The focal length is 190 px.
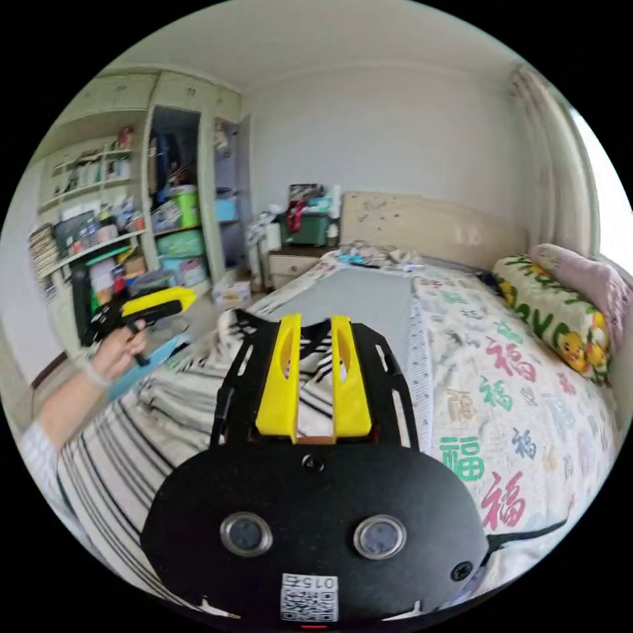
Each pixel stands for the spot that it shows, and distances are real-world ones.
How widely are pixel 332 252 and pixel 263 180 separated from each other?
1.631 meters

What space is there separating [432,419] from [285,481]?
1.338ft

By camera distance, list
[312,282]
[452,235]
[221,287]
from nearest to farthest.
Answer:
[312,282] → [452,235] → [221,287]

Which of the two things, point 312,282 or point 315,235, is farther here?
point 315,235

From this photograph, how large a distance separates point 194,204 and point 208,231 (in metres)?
0.425

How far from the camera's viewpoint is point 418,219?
1.681 metres

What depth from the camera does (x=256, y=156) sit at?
1973 mm

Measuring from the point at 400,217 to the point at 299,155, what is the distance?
1486 mm

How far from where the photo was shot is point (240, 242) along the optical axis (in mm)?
2773

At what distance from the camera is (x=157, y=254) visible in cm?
166.5

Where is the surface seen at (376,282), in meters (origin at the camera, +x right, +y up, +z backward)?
(0.370, 0.225, -1.063)

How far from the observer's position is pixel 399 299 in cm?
84.6

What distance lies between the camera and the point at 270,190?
218.2 centimetres

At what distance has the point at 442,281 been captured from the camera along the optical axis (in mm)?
1178

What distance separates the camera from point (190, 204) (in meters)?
1.758

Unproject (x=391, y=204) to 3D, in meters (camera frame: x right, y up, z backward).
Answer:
(0.848, 1.278, -1.733)

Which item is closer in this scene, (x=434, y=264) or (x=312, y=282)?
(x=312, y=282)

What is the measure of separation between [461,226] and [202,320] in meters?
3.021

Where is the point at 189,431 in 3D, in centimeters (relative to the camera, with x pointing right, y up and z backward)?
(-23.6, -20.9, -26.6)

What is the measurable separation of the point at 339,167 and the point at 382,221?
84.8 cm

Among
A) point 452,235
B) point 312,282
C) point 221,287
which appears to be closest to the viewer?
point 312,282

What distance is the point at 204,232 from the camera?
2.052 metres
